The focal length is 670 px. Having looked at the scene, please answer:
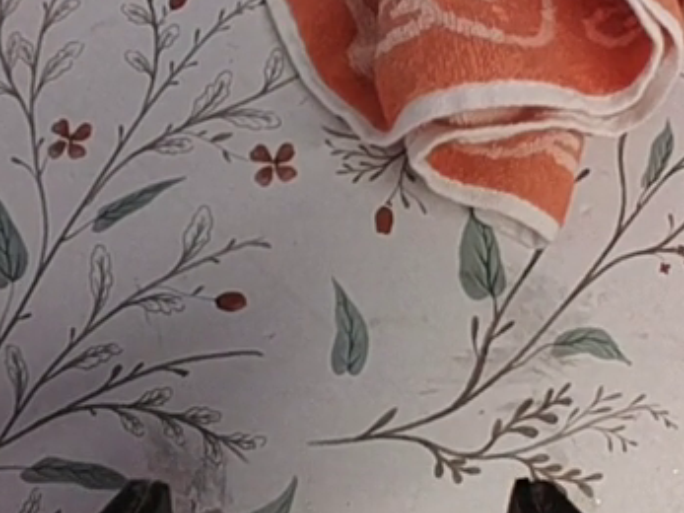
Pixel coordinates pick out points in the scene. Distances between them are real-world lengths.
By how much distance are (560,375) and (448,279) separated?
0.146ft

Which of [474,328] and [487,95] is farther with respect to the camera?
[474,328]

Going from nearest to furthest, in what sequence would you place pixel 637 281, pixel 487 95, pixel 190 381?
pixel 487 95, pixel 190 381, pixel 637 281

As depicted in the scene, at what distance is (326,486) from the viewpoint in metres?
0.175

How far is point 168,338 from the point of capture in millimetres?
179

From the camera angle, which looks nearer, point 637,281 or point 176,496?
point 176,496

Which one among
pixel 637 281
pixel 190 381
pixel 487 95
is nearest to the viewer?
pixel 487 95

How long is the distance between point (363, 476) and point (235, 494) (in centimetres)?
3.5

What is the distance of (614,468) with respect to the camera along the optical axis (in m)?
0.185

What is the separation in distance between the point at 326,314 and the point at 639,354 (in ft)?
0.319

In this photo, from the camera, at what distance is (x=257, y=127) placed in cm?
19.5

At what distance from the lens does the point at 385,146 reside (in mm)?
198

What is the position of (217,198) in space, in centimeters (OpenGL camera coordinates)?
(-3.5, 1.6, -18.9)

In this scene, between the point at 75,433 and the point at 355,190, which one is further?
the point at 355,190

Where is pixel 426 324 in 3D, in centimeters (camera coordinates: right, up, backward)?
(2.4, -1.9, -18.8)

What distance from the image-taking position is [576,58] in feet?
0.545

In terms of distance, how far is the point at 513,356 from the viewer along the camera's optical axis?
18.9cm

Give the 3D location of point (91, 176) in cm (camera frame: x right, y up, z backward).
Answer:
(-7.3, 2.2, -18.5)

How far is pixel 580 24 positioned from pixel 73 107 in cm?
15.1

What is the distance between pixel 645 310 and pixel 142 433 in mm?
153

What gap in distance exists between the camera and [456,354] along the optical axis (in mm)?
187

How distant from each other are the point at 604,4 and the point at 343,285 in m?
0.111

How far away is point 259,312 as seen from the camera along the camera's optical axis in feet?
0.601
